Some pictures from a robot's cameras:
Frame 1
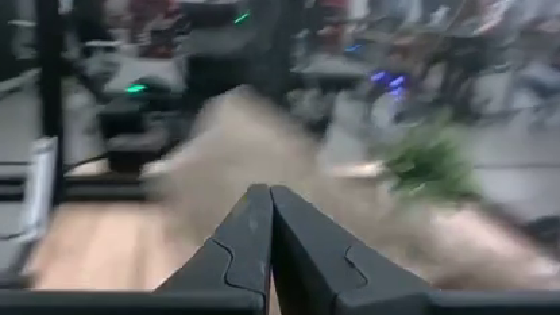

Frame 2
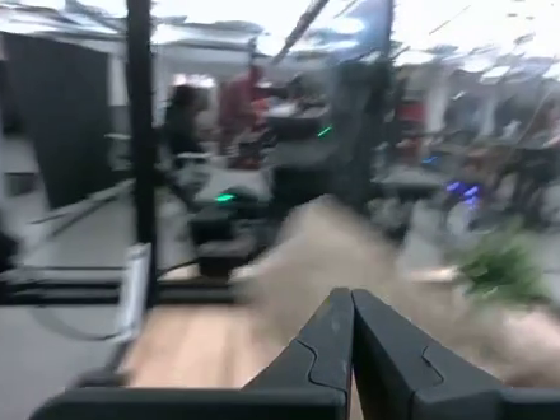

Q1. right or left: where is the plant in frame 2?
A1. right

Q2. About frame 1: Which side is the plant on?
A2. right

